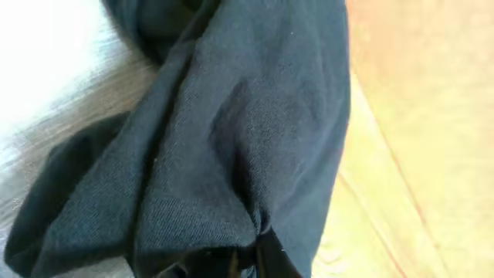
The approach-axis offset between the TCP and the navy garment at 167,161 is 10 mm.
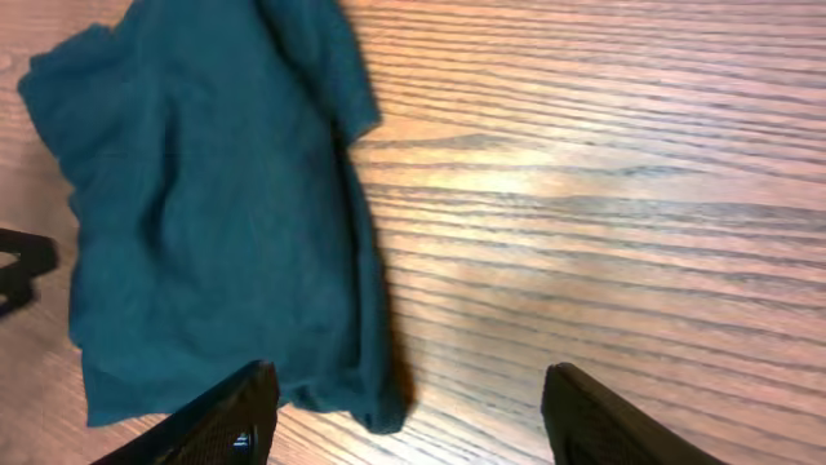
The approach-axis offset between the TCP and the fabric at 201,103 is 150 mm.
